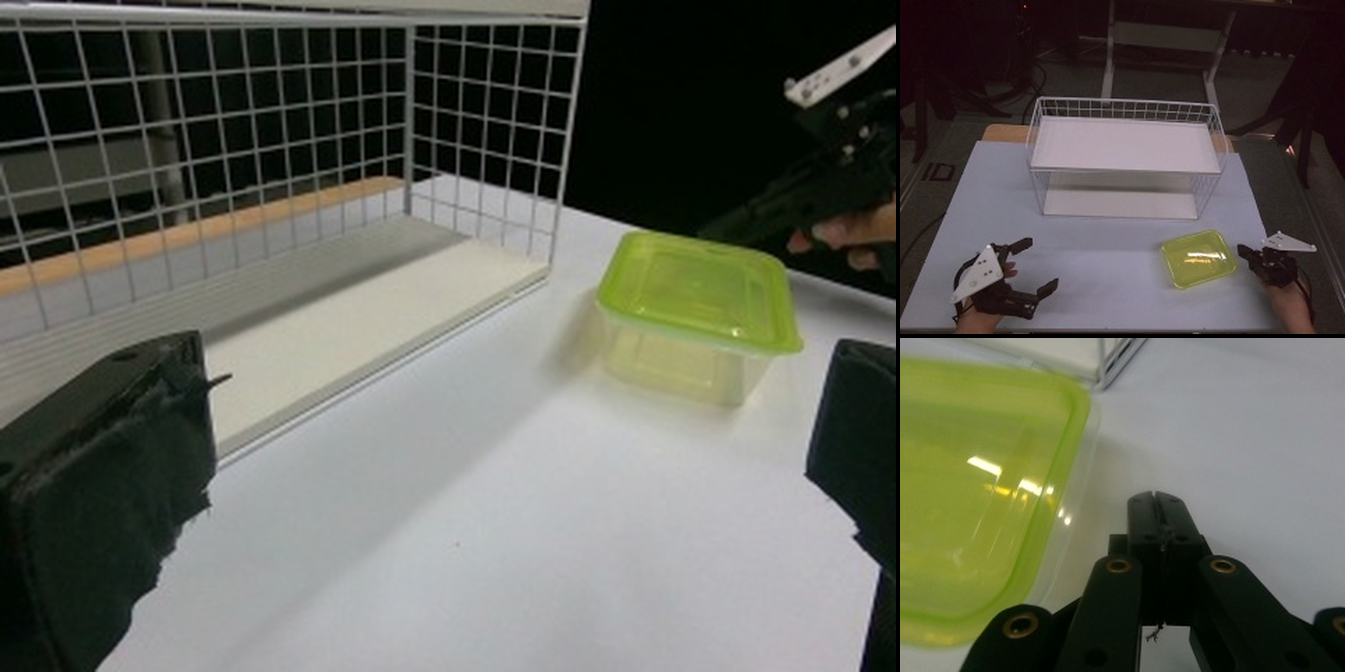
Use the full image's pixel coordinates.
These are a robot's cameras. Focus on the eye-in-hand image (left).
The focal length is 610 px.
From this photo, how wide is the container at x=698, y=286 in mm? Digits only.

110

